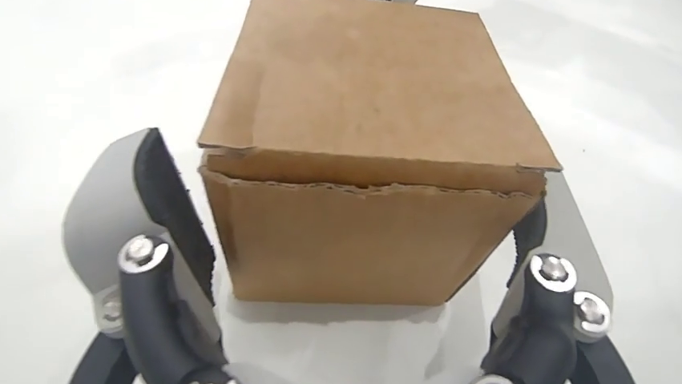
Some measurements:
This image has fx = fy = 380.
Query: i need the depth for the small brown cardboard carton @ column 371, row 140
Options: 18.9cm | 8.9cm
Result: 8.9cm
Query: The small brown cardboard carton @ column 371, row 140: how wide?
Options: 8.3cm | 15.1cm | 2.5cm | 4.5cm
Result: 8.3cm
